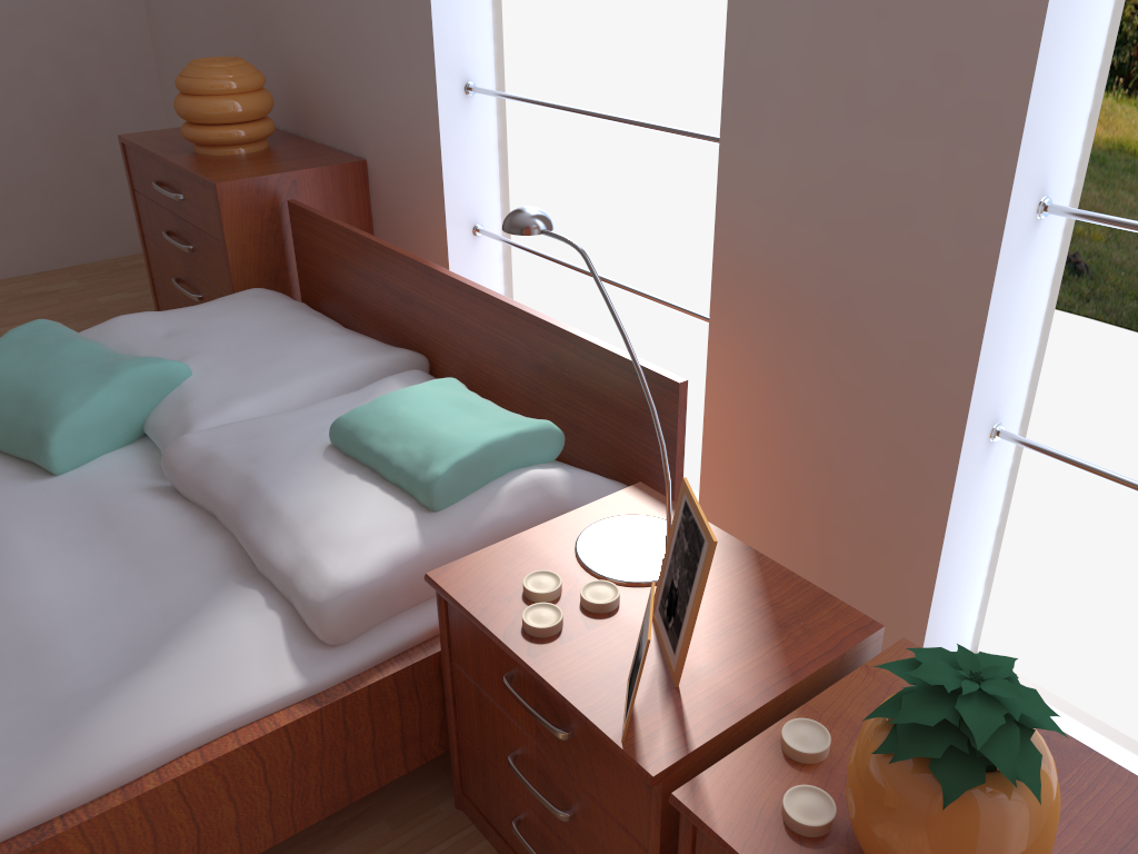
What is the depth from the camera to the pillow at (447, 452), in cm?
163.8
